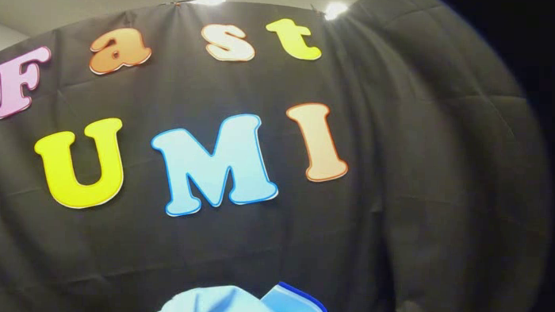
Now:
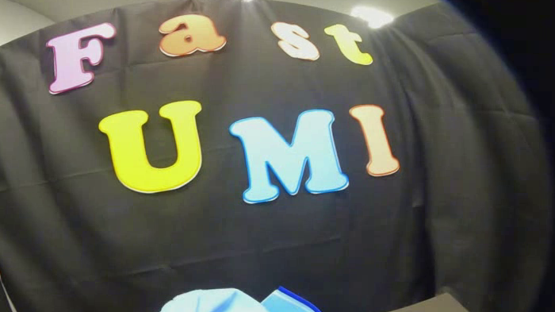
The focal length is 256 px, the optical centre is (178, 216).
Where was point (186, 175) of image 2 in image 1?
[110, 191]
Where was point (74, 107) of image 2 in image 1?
[15, 130]
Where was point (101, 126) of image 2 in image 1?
[36, 148]
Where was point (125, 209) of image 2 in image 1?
[60, 223]
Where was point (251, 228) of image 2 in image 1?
[177, 240]
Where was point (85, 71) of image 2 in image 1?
[24, 96]
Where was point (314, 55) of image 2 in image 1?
[248, 55]
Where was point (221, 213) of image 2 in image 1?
[146, 226]
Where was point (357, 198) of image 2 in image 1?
[294, 207]
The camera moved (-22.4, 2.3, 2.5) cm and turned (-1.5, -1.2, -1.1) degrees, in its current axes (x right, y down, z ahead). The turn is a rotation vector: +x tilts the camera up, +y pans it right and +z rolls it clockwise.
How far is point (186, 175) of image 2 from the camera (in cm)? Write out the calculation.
Same point in image 1: (110, 191)
Lens distortion: too large to triangulate
Estimated depth ≈ 77.1 cm
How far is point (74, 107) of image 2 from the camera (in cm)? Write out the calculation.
Same point in image 1: (15, 130)
Lens distortion: too large to triangulate
Estimated depth ≈ 70.3 cm
